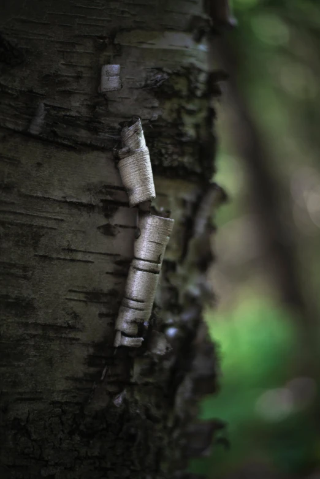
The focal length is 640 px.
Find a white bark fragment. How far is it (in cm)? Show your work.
Location: (143, 277)
Opposite edges: (125, 344), (157, 217)
Apparent span = sqrt((157 - 125)**2 + (344 - 217)**2) = 131 px
Real span ~ 9.5 cm
Depth = focal length * real span / apparent span = 640 * 9.5 / 131 = 46.4 cm
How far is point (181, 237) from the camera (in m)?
0.50
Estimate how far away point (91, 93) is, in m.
0.46
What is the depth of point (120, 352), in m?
0.47
